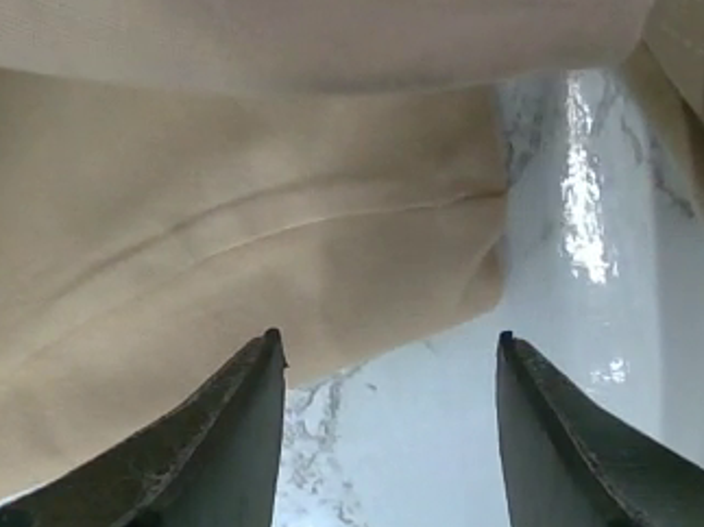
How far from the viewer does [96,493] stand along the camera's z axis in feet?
0.279

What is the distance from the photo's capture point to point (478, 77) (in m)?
0.120

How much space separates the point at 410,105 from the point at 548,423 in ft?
0.251

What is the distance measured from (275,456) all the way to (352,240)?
0.046m

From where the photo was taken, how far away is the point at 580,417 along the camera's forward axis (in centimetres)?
10.4

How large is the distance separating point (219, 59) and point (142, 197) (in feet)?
0.217

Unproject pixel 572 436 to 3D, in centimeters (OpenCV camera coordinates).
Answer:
(2.6, 2.0, 9.8)

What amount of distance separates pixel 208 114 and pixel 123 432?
2.92 inches

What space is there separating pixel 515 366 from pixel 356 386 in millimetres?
64

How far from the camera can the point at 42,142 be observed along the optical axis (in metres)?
0.171

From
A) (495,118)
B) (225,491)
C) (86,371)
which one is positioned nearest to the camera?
(225,491)

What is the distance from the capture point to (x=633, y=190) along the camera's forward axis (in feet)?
0.545

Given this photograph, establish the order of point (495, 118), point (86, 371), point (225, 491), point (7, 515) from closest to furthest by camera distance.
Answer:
point (7, 515) < point (225, 491) < point (495, 118) < point (86, 371)

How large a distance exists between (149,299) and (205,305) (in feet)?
0.039

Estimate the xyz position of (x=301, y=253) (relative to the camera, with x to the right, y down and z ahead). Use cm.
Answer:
(-1.0, -0.2, 17.4)

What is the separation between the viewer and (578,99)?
6.32 inches

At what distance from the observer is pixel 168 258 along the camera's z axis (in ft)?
0.583

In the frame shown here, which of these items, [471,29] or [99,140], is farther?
[99,140]

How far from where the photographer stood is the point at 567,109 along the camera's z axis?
0.529 ft

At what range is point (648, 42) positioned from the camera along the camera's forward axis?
12.9 cm

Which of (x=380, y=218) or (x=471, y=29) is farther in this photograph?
(x=380, y=218)

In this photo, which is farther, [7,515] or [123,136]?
[123,136]

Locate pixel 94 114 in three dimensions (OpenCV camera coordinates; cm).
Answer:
(-5.0, -2.9, 16.9)
